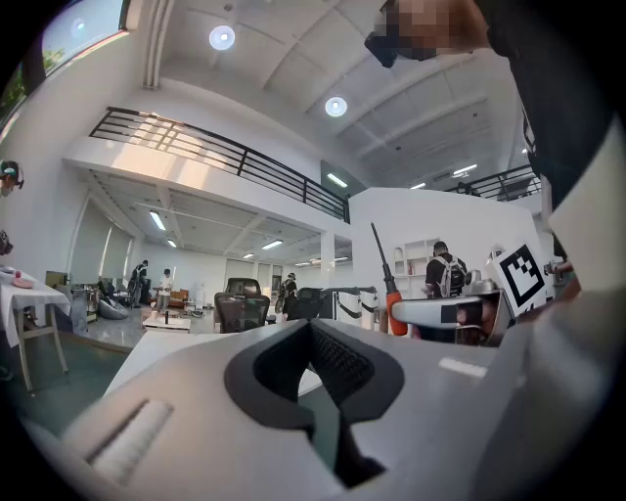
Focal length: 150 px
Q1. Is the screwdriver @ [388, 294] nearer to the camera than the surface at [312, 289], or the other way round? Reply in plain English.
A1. The screwdriver @ [388, 294], I think.

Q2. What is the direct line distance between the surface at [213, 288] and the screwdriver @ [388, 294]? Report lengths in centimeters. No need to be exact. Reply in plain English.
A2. Estimated: 660 cm.

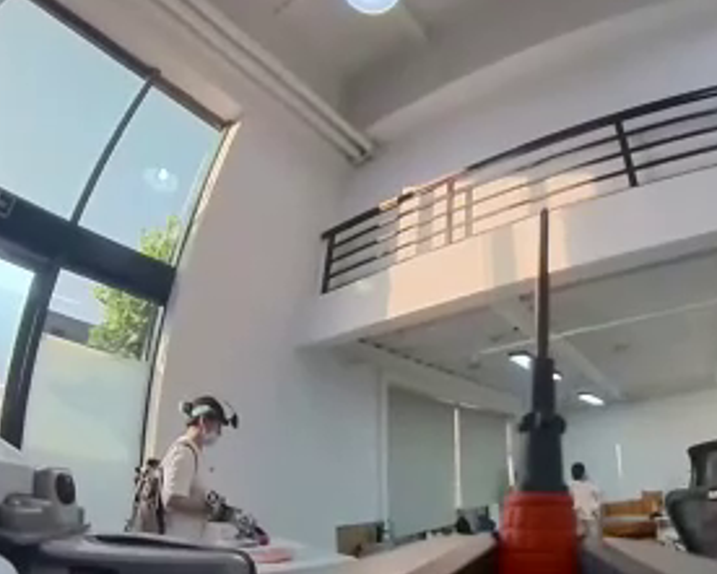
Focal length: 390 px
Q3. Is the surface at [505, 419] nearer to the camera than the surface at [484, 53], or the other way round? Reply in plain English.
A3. The surface at [484, 53], I think.

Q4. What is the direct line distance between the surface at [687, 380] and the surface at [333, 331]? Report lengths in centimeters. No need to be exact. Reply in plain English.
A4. Estimated: 488 cm.

